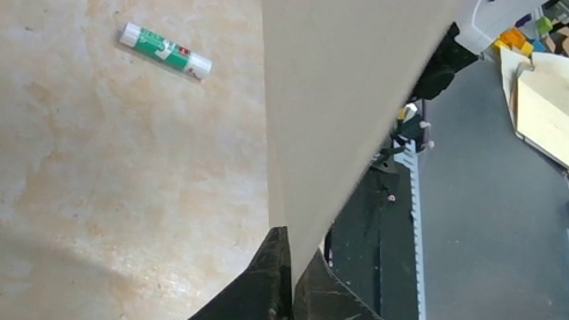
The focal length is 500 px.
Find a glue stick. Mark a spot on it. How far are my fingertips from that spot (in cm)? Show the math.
Where the fingertips would meet: at (289, 245), depth ≈ 14.9 cm
Glue stick: at (146, 41), depth ≈ 43.6 cm
Ahead = object depth - fingertip depth = 43.6 - 14.9 = 28.7 cm
Right of the fingertips ≈ -12.5 cm
Down from the fingertips ≈ -14.0 cm
Straight-line distance = √(ahead² + right² + down²) = √(28.7² + (-12.5)² + (-14.0)²) = 34.3 cm
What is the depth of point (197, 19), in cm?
50.6
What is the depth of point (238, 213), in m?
0.440
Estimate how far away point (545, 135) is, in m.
0.858
